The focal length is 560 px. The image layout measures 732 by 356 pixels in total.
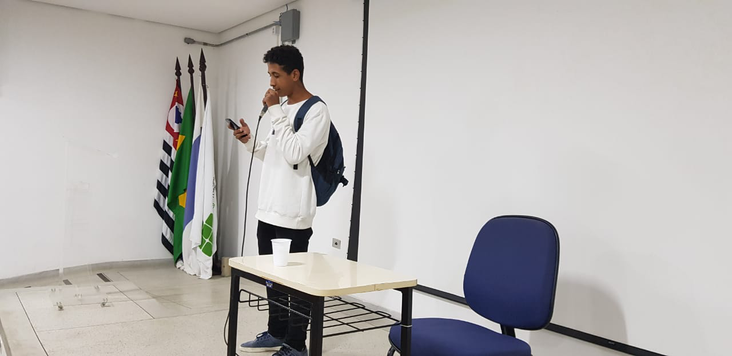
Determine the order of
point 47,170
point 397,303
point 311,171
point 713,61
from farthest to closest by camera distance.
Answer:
point 47,170 > point 397,303 > point 311,171 > point 713,61

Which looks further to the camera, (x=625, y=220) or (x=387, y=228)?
(x=387, y=228)

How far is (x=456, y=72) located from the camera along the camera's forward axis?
3.12m

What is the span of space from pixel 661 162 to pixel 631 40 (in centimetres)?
52

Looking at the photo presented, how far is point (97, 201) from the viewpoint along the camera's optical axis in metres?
5.13

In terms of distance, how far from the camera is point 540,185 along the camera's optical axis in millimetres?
2658

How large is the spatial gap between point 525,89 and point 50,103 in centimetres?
407

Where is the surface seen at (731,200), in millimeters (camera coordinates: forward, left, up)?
(2025, -1323, -82)

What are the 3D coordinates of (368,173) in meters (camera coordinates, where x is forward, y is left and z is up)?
(3.78, -0.01, 0.03)

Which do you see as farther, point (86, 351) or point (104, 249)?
point (104, 249)

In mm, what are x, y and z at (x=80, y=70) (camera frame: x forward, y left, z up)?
(4961, 2526, 950)

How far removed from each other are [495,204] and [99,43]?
401 centimetres

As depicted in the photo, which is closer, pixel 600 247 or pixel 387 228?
pixel 600 247

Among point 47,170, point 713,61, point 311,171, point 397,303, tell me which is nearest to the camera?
point 713,61

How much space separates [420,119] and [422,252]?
791mm

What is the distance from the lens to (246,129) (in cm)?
270

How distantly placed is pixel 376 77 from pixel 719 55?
209cm

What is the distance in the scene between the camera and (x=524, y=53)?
2754 mm

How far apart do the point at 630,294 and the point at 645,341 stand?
19cm

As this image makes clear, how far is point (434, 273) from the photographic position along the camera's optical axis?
10.5ft

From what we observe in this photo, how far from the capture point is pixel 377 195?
368cm

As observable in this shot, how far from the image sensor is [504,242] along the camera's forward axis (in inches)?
87.1

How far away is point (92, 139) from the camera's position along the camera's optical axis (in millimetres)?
5074
